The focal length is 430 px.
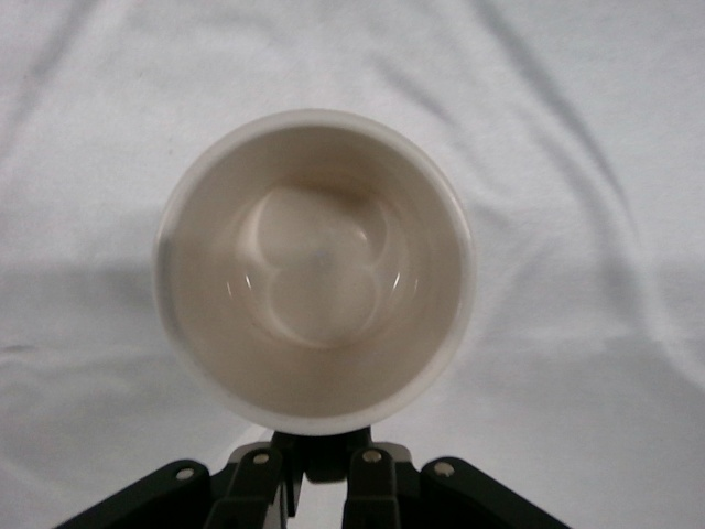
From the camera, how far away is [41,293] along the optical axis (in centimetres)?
30.7

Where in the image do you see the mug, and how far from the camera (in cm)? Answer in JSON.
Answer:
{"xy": [314, 271], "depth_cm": 20.7}

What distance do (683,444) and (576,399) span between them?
0.088m

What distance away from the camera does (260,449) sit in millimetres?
122

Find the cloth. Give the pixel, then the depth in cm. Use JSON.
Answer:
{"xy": [585, 120], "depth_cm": 29.5}

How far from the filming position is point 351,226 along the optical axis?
0.675 feet

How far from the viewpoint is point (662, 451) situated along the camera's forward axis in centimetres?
31.6

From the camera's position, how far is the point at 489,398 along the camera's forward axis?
0.313 metres

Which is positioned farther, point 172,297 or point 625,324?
point 625,324

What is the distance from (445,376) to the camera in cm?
31.1

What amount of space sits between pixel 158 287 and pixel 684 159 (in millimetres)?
346

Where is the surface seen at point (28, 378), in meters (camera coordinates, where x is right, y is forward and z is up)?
(-0.243, 0.314, -0.083)

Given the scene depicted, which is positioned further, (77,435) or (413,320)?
(77,435)

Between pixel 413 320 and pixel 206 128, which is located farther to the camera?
pixel 206 128

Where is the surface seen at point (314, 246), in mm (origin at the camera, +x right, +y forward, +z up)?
(-20, 207, 10)

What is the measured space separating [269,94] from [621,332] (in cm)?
30.4

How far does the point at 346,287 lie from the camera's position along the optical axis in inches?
8.16

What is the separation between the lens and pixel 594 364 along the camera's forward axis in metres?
0.310

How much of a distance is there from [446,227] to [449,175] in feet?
0.520
